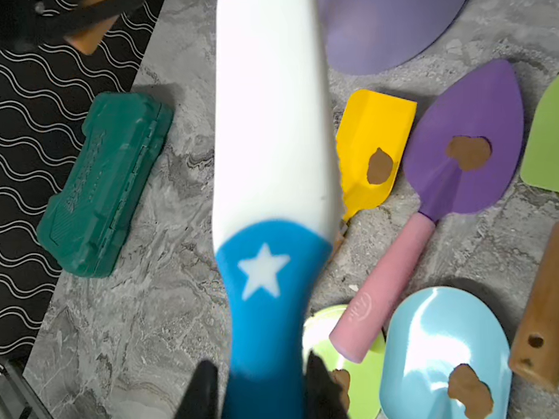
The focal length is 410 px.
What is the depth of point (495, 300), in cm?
25.1
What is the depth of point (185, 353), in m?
0.408
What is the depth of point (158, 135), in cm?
57.1
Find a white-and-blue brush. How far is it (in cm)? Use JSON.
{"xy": [270, 96], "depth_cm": 11.5}
